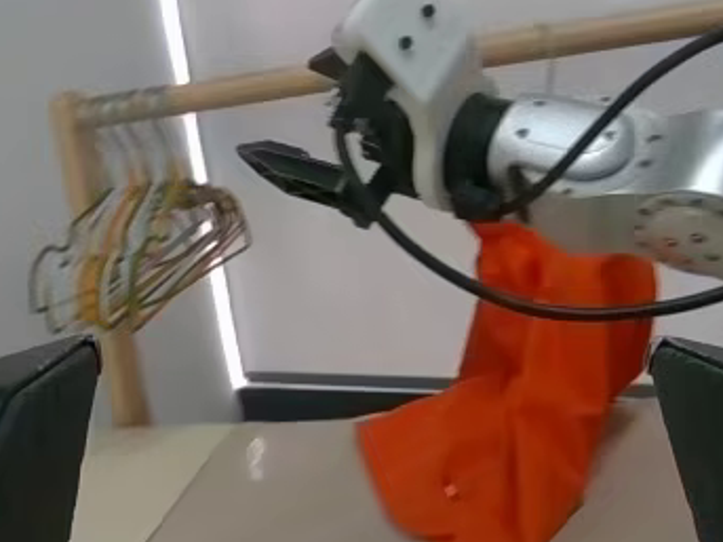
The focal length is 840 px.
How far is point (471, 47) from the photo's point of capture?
0.372 m

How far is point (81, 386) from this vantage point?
93 mm

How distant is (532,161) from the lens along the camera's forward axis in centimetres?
36.1

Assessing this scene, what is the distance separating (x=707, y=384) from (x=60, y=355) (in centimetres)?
7.3

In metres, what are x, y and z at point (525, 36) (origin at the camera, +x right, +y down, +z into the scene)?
(0.121, -0.174, 0.641)

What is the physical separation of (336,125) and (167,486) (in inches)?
15.35

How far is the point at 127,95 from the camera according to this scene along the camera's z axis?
774mm

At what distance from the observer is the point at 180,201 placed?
820 mm

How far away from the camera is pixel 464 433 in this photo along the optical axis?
0.632m

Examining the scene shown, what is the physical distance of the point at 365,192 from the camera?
41.3cm

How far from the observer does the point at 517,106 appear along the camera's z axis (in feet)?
1.235

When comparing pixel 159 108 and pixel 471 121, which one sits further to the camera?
pixel 159 108

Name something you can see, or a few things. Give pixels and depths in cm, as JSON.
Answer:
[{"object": "wooden rail", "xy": [719, 9], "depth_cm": 59.9}]

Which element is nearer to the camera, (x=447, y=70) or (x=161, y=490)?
(x=447, y=70)

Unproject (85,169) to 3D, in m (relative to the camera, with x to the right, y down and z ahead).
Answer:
(-0.266, -0.097, 0.789)

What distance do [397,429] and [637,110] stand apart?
0.381m

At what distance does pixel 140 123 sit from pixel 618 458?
1.673ft

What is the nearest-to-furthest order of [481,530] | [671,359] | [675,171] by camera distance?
1. [671,359]
2. [675,171]
3. [481,530]
